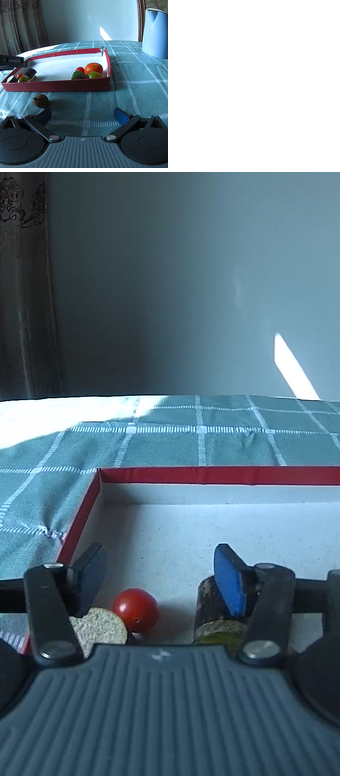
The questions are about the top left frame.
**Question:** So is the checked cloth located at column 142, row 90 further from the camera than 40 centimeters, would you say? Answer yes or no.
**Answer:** No.

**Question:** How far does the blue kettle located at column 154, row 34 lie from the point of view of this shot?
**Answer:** 28.5 centimeters.

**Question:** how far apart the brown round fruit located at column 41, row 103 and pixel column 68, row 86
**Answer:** 6.3 centimeters.

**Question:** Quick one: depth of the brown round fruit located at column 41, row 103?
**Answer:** 16.4 centimeters.

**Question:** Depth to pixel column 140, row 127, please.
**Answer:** 7.6 centimeters.

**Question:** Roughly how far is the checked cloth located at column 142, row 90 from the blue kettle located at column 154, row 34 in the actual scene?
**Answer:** 30.5 centimeters.

